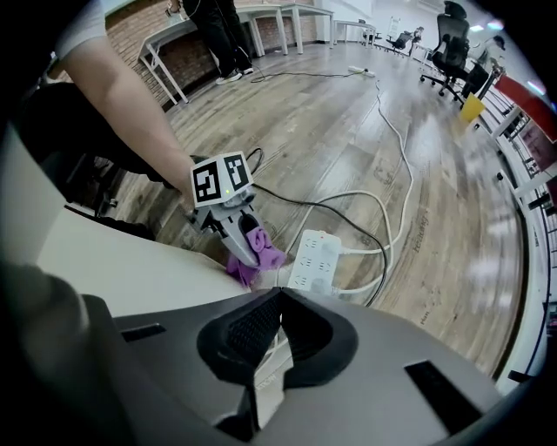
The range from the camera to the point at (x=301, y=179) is fifteen inches.
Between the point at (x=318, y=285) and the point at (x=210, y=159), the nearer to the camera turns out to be the point at (x=210, y=159).
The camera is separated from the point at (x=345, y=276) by eleven inches.
